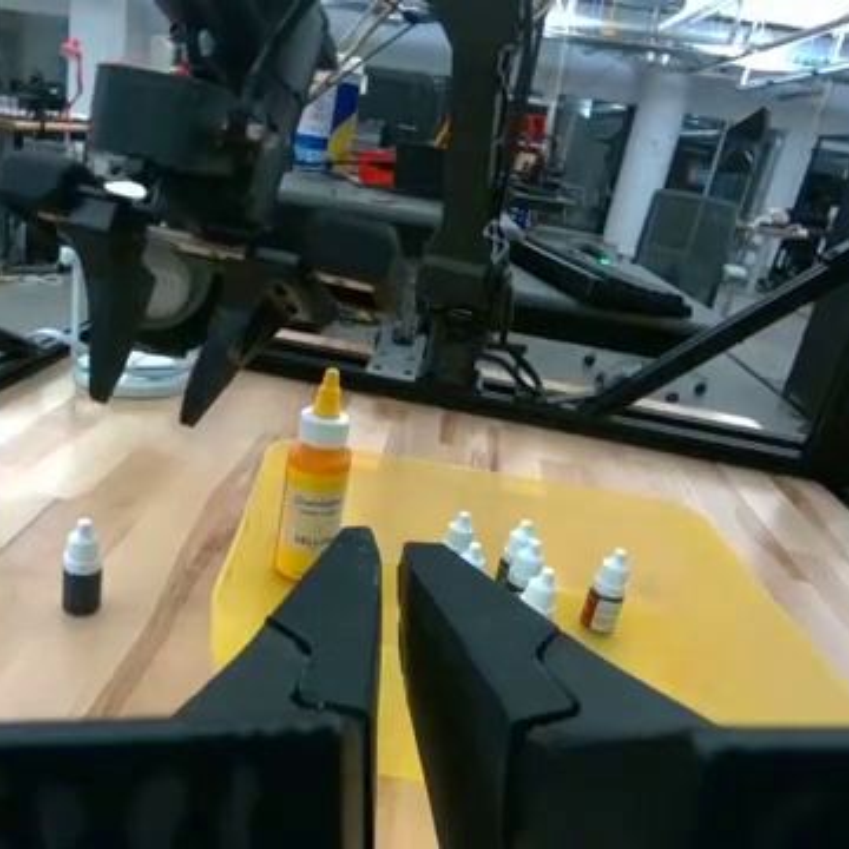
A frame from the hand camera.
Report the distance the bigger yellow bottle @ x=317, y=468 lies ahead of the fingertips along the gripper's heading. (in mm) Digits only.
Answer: 284
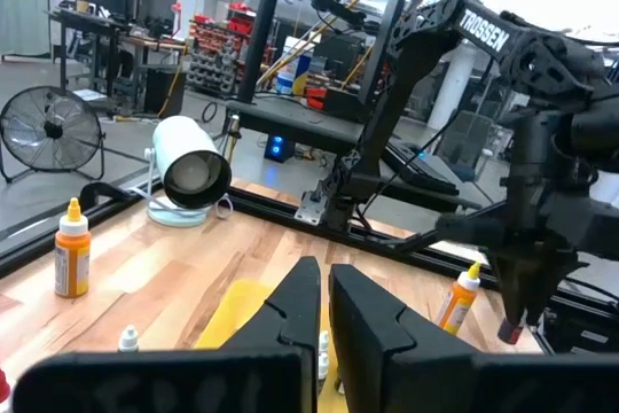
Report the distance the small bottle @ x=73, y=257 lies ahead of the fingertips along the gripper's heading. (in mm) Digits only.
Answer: 277
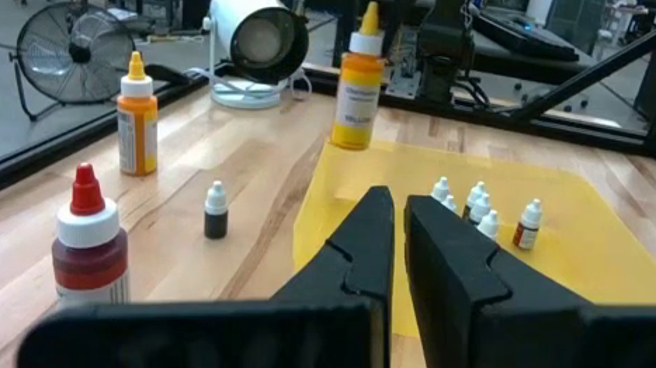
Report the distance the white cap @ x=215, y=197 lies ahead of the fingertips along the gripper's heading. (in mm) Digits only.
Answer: 253
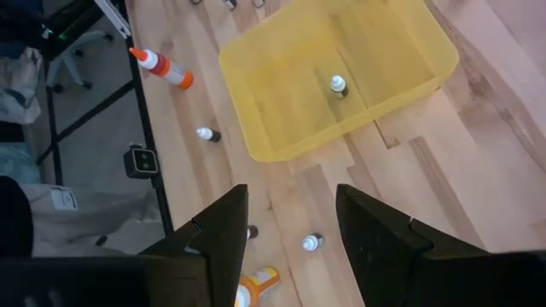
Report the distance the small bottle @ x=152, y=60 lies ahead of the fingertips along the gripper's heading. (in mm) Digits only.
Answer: 356
